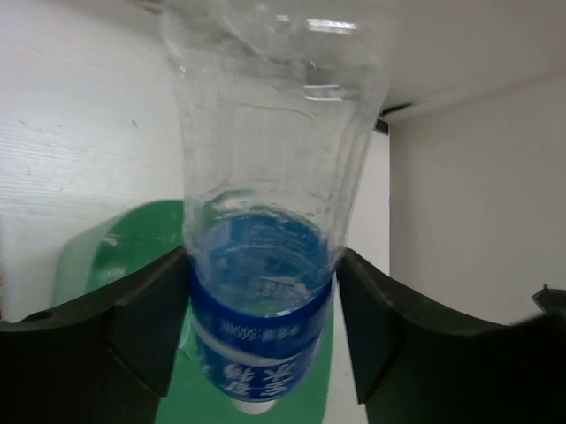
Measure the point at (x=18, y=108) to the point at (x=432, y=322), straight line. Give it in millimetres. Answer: 481
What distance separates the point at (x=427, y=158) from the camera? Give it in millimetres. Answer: 827
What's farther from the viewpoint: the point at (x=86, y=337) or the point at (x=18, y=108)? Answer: point at (x=18, y=108)
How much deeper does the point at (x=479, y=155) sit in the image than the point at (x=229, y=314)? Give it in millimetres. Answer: 614
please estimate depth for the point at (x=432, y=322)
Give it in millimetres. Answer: 70
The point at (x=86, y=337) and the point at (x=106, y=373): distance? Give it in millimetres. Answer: 14
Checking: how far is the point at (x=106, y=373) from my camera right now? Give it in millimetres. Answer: 83
